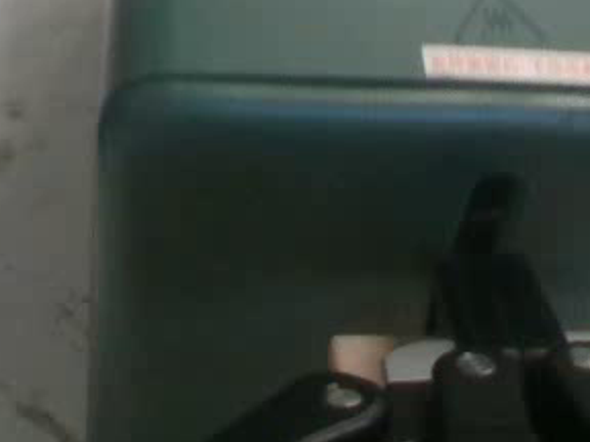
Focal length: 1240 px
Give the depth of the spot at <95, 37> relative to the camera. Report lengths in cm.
40.4 cm
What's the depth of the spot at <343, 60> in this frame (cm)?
18.9 cm
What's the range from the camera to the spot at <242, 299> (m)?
0.213 m
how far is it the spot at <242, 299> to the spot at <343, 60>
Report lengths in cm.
4.8 cm
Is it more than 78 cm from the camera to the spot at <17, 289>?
no
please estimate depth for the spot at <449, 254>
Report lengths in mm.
207 mm
